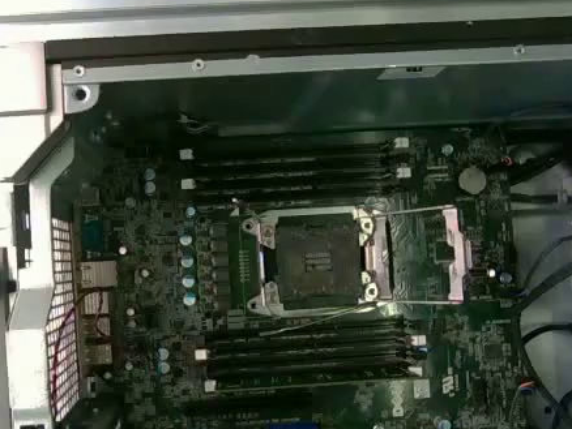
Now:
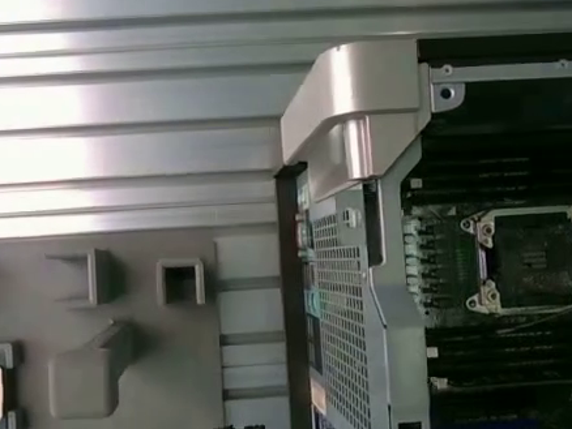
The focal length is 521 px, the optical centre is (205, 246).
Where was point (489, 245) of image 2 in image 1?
[271, 246]
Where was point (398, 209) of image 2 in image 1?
[48, 211]
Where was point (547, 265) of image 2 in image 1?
[332, 266]
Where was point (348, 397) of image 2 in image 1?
hidden
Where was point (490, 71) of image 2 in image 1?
[123, 71]
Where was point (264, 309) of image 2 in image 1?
hidden
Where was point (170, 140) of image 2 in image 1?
out of view
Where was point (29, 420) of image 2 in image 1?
out of view
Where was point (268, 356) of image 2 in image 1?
hidden
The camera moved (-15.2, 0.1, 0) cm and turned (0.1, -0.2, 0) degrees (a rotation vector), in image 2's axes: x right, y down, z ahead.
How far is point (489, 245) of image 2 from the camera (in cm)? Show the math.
Same point in image 1: (271, 246)
Lens distortion: small
With the camera's turn undone = (271, 246) rotated by (-0.1, 0.2, 0) degrees = (273, 247)
Shift in x = 273 − 489 = -216 px
Pixels from centre = 273 − 205 = 68 px
Depth = (focal length × move right − pixels from centre × move ahead) / shift = (521 × (-15.2) − 68 × 0) / (-216) = (-7919.2 − 0) / (-216) = -7919.2 / (-216) = 36.7 cm
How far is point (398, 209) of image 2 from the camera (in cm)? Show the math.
Same point in image 1: (48, 211)
Lens distortion: small
With the camera's turn undone = (48, 211) rotated by (-0.1, 0.2, 0) degrees = (50, 212)
Shift in x = 50 − 398 = -348 px
Pixels from centre = 50 − 205 = -155 px
Depth = (focal length × move right − pixels from centre × move ahead) / shift = (521 × (-15.2) − (-155) × 0) / (-348) = (-7919.2 − 0) / (-348) = -7919.2 / (-348) = 22.8 cm
